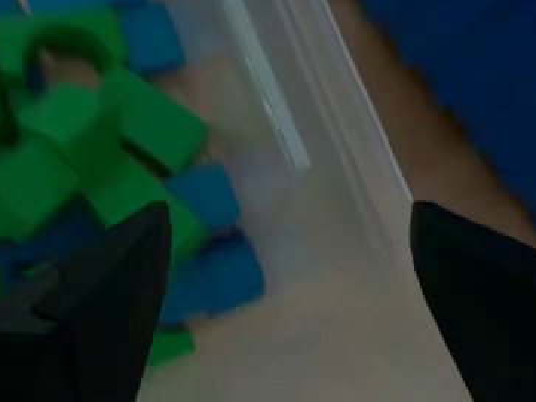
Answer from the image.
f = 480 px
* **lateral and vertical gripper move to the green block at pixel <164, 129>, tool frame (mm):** left by 53 / down by 20
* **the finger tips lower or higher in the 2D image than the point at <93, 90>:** lower
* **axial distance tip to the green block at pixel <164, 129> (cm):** 13
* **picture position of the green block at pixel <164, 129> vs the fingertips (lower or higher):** higher
